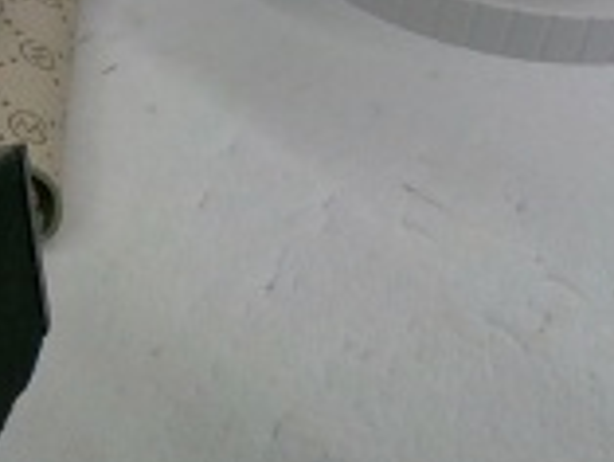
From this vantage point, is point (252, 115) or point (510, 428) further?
point (252, 115)

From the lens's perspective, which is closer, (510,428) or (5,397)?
(5,397)

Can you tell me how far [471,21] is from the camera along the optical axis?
0.761ft

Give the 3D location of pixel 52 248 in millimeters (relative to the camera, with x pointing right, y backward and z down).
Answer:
(-55, -182, 4)

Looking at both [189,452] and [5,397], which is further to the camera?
[189,452]

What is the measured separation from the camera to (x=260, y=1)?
0.802 ft

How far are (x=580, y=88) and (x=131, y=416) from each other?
14.8 cm

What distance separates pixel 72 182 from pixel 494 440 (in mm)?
108

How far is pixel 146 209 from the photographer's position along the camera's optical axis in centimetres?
19.1

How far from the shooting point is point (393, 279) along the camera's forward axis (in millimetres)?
184

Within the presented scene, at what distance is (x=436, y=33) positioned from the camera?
0.24 meters

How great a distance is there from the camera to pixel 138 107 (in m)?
0.21

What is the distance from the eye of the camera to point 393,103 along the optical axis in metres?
0.22

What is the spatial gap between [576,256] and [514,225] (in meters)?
0.01

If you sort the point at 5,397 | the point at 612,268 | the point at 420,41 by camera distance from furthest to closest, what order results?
the point at 420,41
the point at 612,268
the point at 5,397

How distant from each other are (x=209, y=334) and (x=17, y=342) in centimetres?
7.3

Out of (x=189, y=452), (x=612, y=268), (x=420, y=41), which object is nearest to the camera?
(x=189, y=452)

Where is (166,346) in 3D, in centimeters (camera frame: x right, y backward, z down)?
(-2.8, -16.8, 2.3)

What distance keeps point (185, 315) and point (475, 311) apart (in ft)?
0.20

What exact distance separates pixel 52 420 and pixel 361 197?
3.33 inches

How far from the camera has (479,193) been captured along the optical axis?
0.20m

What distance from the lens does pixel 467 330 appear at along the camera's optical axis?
0.577ft

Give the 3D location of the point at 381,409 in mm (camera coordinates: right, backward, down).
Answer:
(14, -163, 34)
